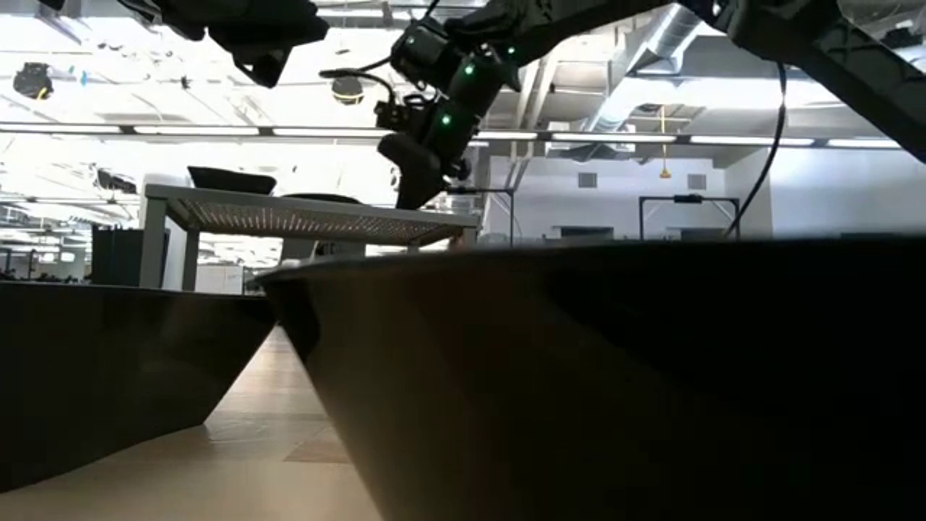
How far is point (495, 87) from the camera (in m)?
0.528
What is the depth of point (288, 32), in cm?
30.2
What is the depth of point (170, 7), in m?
0.298
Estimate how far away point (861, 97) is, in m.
0.414
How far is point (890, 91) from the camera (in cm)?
39.4
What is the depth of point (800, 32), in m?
0.414
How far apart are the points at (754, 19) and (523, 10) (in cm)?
21.8
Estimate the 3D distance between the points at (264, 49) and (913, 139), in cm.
52.6
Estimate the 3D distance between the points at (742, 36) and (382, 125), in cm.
38.6
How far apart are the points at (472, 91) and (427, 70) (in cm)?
6.4
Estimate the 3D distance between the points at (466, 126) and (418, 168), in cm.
9.1
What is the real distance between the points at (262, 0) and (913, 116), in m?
0.500
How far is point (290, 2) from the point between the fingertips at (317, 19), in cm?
1.8
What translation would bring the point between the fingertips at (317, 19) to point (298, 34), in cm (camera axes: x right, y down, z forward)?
-1.5, 0.4, 1.0
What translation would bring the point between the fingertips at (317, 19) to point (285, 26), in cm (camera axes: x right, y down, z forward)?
-2.4, -0.2, 1.3
